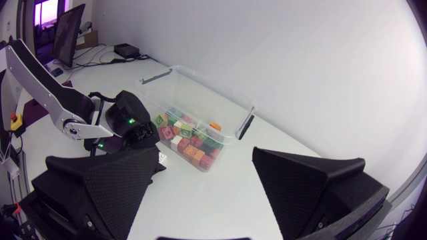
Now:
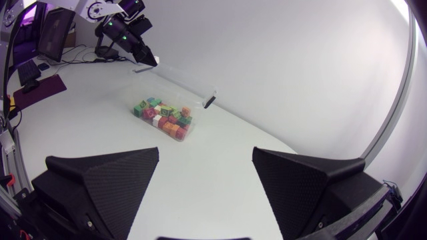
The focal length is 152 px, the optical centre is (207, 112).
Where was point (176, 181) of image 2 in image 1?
[194, 227]
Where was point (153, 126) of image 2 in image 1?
[172, 150]
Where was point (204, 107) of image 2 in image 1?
[238, 139]
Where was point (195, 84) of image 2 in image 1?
[226, 94]
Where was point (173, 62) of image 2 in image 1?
[201, 60]
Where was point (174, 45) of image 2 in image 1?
[200, 39]
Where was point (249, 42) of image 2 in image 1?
[294, 35]
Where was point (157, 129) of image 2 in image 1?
[176, 153]
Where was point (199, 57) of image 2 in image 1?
[231, 54]
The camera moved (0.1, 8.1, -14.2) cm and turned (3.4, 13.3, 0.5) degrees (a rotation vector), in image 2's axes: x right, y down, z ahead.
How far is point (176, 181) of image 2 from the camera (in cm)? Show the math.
Same point in image 1: (194, 227)
Lens distortion: too large to triangulate
Depth by eye: about 37.7 cm
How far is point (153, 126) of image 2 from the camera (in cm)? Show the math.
Same point in image 1: (172, 150)
Lens distortion: small
Without the rotation = (172, 150) rotated by (-3.4, -13.3, -0.5) degrees = (131, 164)
Shift in y = 164 - 126 = 38 px
Pixels from centre = 164 - 112 = 52 px
Depth = (focal length * move down - pixels from centre * move ahead) / shift = (152 * 8.1 - 52 * (-14.2)) / 38 = (1231.2 - (-738.4)) / 38 = 1969.6 / 38 = 51.8 cm
